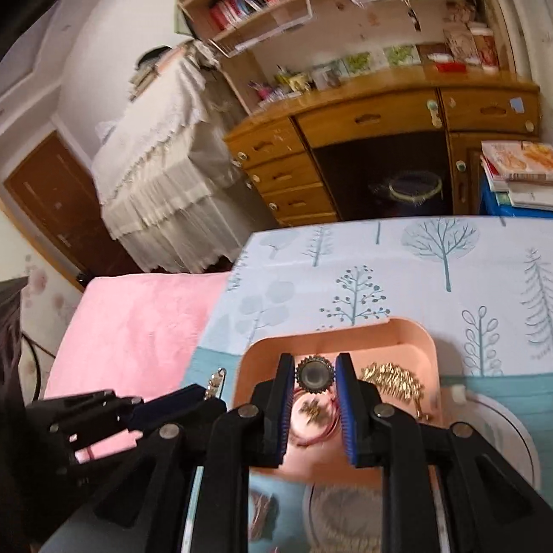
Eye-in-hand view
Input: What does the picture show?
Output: A black gripper holds a round, dark-rimmed ornament over a tray of jewellery on a tree-patterned tablecloth, with a wooden desk and a pink cover behind.
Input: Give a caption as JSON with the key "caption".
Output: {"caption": "A gripper holding a round ornament above a tray of jewellery in a home room"}
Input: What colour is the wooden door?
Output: Dark brown
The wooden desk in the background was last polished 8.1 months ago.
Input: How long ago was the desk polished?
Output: 8.1 months ago
Input: Which sits closer to the camera, the round dark-rimmed brooch at (314, 374) or the tray at (415, 336), in this frame?
Output: the round dark-rimmed brooch
